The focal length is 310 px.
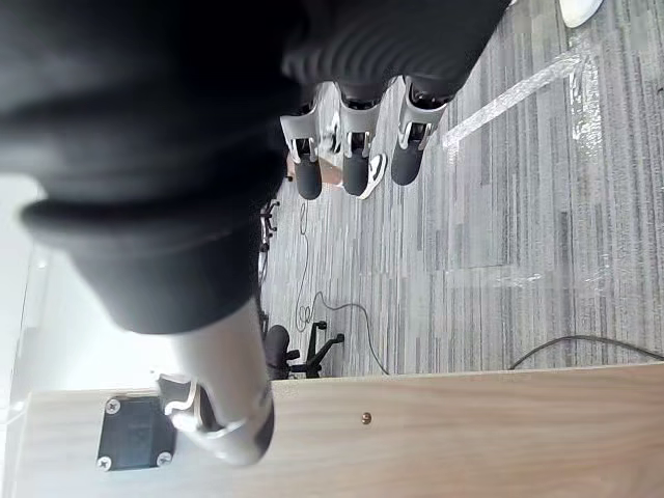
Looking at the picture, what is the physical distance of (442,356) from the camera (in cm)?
101.0

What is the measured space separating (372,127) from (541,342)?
0.791 m

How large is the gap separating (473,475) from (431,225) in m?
0.975

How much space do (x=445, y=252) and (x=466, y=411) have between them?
85.5 centimetres

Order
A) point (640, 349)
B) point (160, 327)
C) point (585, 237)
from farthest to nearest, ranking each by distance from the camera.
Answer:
point (585, 237) → point (640, 349) → point (160, 327)

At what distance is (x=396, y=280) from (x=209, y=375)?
1.289 meters

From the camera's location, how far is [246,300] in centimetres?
6.9

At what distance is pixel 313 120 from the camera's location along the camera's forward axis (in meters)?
0.132

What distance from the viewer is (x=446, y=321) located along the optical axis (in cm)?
101.0

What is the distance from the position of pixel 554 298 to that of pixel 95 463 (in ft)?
2.753

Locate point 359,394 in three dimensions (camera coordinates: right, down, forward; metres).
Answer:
(0.027, 0.101, 0.234)

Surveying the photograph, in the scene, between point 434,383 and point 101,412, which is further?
point 434,383

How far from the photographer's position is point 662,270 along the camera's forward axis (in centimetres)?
53.3

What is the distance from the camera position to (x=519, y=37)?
33.90 inches

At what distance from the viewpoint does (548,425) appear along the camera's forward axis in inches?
11.26

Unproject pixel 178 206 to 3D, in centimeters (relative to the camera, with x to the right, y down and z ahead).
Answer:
(-2.3, -0.9, 5.1)

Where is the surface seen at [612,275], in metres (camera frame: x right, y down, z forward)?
(0.565, 0.031, 0.606)

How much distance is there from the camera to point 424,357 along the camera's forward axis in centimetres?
109.1

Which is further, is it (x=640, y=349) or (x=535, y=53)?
(x=535, y=53)

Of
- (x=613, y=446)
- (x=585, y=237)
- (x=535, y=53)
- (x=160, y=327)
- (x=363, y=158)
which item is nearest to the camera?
(x=160, y=327)

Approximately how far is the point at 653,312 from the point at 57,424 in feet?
2.670

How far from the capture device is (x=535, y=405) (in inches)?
11.30

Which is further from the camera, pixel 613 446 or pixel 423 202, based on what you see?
pixel 423 202
